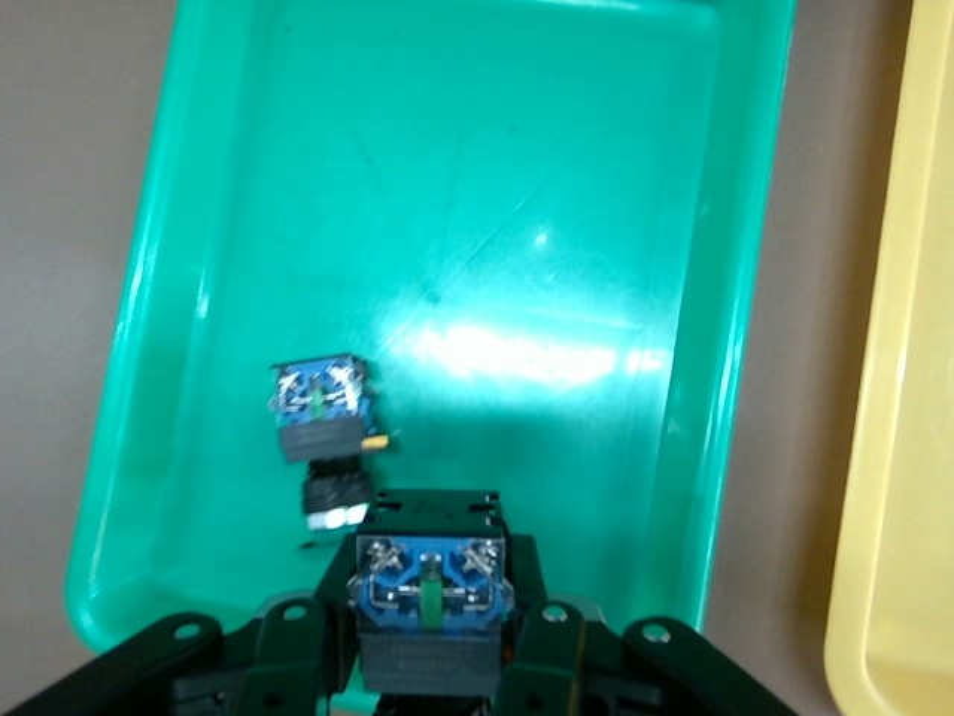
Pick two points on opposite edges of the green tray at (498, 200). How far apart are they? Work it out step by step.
Real size ≈ 25.3 cm
Edge pixels: (118, 325), (746, 325)
Apparent size = 746 − 118 = 628 px
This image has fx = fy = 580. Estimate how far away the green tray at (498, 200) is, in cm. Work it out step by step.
Distance from the camera = focal length × real size / apparent size = 580 × 25.3 / 628 = 23.4 cm
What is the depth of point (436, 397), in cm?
25.1
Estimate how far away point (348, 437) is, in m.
0.223
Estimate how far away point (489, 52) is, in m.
0.258
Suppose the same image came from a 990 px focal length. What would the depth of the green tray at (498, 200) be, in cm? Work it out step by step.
Distance from the camera = focal length × real size / apparent size = 990 × 25.3 / 628 = 39.9 cm
